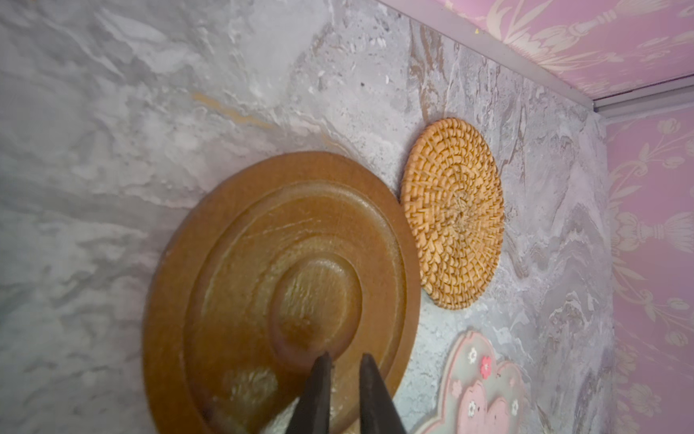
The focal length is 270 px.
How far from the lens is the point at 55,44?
0.215 feet

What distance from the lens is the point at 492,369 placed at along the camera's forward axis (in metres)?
0.191

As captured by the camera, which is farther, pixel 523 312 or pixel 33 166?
pixel 523 312

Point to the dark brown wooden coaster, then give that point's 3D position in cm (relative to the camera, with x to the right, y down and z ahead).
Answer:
(256, 278), at (-2.9, 1.8, 8.6)

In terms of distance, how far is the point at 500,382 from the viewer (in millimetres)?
199

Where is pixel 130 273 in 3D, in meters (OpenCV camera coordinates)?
(-0.060, 0.015, 0.074)

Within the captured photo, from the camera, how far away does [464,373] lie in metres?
0.171

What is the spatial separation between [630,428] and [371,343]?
2.311 ft

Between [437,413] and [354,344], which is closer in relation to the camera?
[354,344]

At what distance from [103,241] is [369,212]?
85 millimetres

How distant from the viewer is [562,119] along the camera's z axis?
303 millimetres

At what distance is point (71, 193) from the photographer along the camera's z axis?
0.067 metres

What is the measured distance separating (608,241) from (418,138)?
482 millimetres

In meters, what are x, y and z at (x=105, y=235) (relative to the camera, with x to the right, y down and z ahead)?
(-0.064, 0.005, 0.071)

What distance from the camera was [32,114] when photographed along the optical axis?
63mm

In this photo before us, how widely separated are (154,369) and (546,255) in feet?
1.033

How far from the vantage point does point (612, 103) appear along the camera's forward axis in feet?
1.483

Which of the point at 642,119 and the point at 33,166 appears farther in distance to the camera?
the point at 642,119
